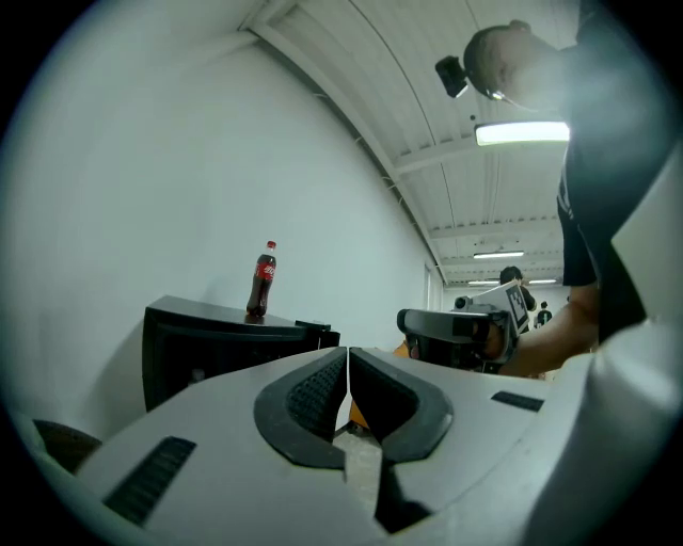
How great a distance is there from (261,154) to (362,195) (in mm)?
956

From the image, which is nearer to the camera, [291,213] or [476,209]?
[291,213]

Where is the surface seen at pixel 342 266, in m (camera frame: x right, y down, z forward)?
(-0.010, -0.040, 1.150)

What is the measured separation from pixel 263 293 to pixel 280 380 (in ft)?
1.436

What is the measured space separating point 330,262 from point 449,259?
444.4 cm

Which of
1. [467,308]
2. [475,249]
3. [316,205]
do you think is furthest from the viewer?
[475,249]

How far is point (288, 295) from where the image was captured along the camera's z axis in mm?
807

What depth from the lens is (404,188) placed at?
1877 mm

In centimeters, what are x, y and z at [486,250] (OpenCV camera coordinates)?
(348.1, -52.7, 316.4)

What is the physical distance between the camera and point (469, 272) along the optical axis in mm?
4746

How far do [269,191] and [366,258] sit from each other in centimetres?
95.4

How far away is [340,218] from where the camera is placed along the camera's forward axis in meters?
1.162

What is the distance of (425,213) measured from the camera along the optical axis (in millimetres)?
2564

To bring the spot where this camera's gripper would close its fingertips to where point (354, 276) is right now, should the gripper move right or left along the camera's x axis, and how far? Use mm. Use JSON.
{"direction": "right", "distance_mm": 82}

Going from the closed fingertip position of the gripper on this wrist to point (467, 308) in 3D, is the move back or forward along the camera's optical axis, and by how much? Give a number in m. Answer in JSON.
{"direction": "forward", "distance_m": 0.082}

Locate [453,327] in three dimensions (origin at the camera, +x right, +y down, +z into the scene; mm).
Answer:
(99, 51, 126)

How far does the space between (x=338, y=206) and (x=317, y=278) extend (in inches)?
22.47

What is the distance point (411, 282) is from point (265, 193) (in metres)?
2.384

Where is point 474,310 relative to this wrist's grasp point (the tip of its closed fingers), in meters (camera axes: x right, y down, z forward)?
(0.169, 0.000, 0.070)

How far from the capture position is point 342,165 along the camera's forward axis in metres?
1.189

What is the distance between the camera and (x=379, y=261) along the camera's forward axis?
1.617 meters

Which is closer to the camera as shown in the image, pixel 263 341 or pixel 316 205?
pixel 263 341

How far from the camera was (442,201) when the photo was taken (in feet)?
7.126

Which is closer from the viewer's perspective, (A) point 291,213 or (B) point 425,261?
(A) point 291,213

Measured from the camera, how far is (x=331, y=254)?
1071 millimetres

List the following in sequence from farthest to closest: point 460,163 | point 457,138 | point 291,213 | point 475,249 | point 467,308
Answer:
point 475,249, point 460,163, point 457,138, point 291,213, point 467,308

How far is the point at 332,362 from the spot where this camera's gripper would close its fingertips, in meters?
0.023
